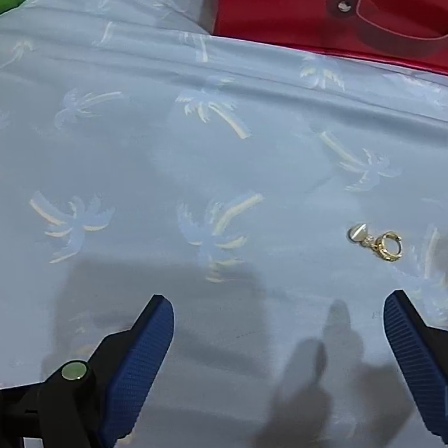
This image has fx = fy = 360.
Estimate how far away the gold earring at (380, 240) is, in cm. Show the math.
True size ≈ 2.9 cm
Opposite edges: (354, 225), (402, 253)
Size in the image = √((402 − 354)² + (253 − 225)²) = 56 px
Distance from the camera = focal length × true size / size in the image = 360 × 2.9 / 56 = 18.6 cm
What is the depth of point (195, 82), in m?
0.229
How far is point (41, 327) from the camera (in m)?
0.129
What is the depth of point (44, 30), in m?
0.259
